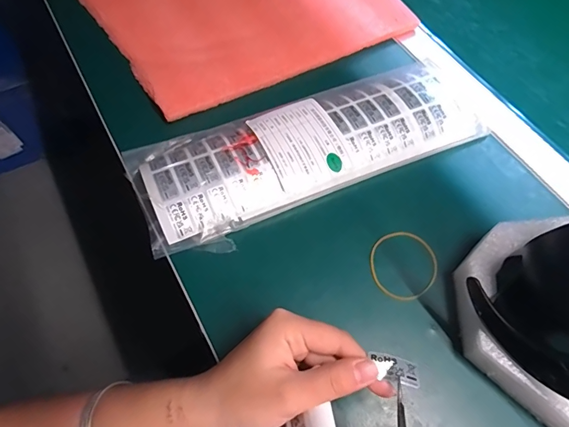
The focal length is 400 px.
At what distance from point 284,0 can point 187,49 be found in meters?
0.144

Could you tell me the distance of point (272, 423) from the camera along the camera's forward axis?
0.778ft

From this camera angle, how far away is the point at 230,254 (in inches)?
13.78

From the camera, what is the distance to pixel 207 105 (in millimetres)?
419

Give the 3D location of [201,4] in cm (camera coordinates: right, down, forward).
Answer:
(-9.9, -24.9, 47.5)

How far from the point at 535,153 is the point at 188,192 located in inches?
13.70

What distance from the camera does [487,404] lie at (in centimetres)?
29.8

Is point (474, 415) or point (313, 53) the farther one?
point (313, 53)

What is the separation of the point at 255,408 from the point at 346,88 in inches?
12.55

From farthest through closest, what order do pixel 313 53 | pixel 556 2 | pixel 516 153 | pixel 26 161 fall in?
pixel 26 161 > pixel 556 2 > pixel 313 53 > pixel 516 153

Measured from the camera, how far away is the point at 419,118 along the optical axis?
1.301ft

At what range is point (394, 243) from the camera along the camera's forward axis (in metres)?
0.357

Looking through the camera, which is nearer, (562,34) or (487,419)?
(487,419)

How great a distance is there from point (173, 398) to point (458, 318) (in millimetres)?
227

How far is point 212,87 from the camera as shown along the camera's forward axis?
42.4 centimetres

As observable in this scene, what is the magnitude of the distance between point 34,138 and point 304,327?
1223 millimetres

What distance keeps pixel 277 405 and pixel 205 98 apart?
306 millimetres

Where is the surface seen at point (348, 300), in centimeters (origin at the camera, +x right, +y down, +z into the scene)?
(5.4, 7.4, 33.5)

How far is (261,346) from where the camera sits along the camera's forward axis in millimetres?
250

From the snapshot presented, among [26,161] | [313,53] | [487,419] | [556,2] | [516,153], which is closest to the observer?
[487,419]

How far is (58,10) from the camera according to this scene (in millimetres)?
510

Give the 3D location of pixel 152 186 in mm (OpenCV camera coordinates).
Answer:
(-114, -23, 345)

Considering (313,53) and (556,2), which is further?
(556,2)
